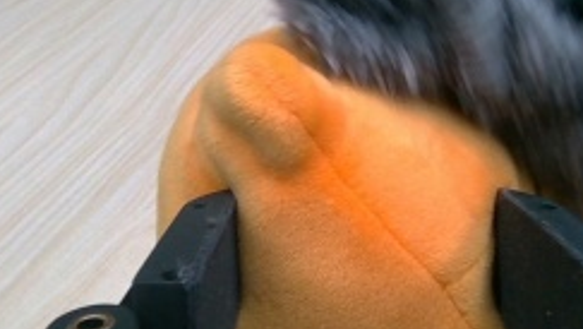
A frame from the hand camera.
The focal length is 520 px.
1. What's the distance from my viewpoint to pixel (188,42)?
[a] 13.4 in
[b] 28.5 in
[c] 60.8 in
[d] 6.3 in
[a]
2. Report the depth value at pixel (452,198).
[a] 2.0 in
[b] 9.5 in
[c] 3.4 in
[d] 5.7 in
[c]
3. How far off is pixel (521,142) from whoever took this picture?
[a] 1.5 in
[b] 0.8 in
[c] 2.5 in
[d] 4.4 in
[d]
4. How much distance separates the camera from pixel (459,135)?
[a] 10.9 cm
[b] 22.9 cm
[a]
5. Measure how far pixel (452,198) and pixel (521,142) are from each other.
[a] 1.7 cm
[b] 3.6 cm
[b]
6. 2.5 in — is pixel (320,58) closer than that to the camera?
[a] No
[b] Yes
[a]
